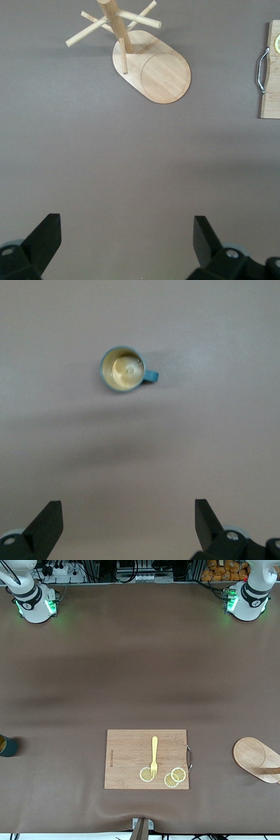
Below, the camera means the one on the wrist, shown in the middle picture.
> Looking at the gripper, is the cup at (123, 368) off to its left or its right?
Confirmed: left.
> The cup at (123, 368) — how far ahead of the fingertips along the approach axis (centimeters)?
About 35.2 centimeters.
